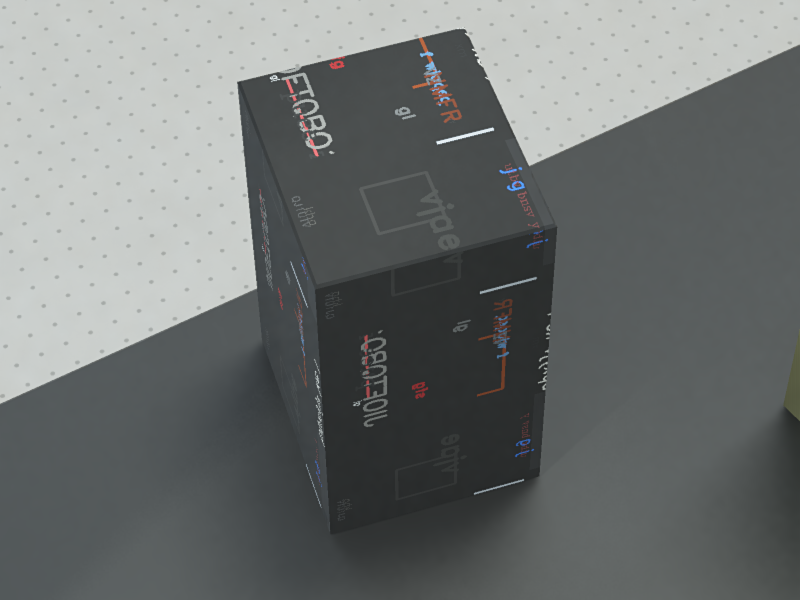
Question: Distance, the point at (651, 75) to the box @ (399, 275)?
Answer: 1469 millimetres

Question: Find the depth of the point at (366, 364).
Answer: 639 millimetres

Question: Guess how far the box @ (399, 275) is from the lens.
Answer: 612 millimetres

Question: Can you tell me which is farther away, the point at (548, 253) or the point at (651, 75)?
Answer: the point at (651, 75)

Question: How far is it from the point at (548, 253) over to the point at (219, 297)?
Answer: 1296 millimetres

Question: how far between the point at (766, 47) and the point at (270, 339)
Answer: 1414 millimetres

Question: How much distance separates the camera from the point at (219, 297)?
Answer: 1908 millimetres

